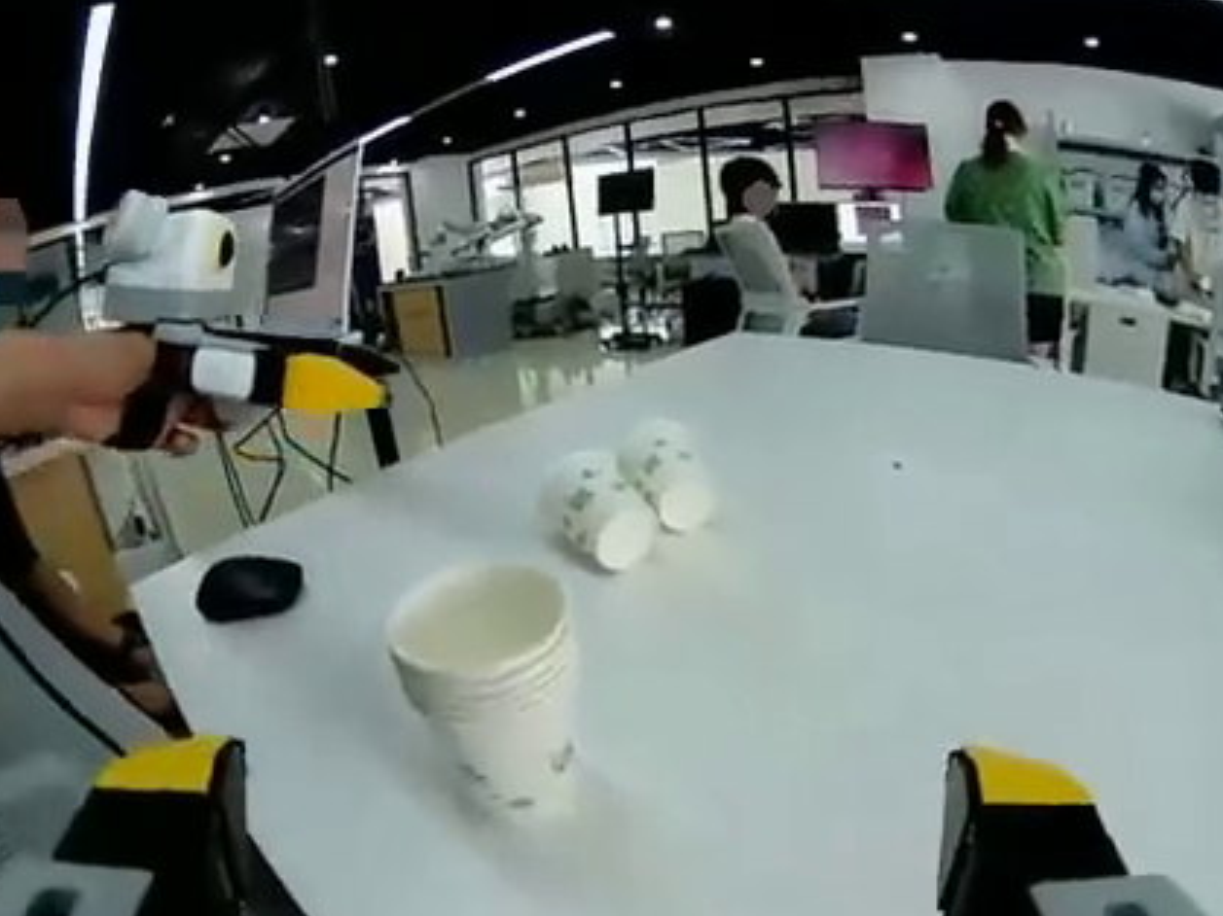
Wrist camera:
### If a crop mistakenly cut the black mouse out of the photo, which half was removed, left or right?
left

### Pick the item nearer the photo's left edge: the paper cup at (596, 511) or the black mouse?
the black mouse

